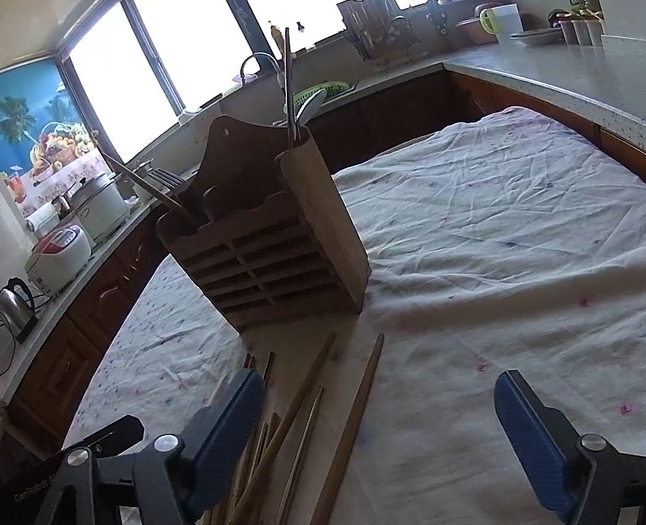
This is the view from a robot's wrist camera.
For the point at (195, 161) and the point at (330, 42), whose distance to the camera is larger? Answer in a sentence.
I'd go with the point at (195, 161).

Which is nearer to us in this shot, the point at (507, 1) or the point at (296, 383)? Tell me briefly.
the point at (296, 383)

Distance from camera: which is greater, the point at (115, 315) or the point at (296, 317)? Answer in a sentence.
I'd go with the point at (115, 315).

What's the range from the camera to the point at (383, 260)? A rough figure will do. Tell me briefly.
0.31 m or so.

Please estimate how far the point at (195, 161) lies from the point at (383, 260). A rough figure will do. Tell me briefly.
Around 1.90 m, point to point.

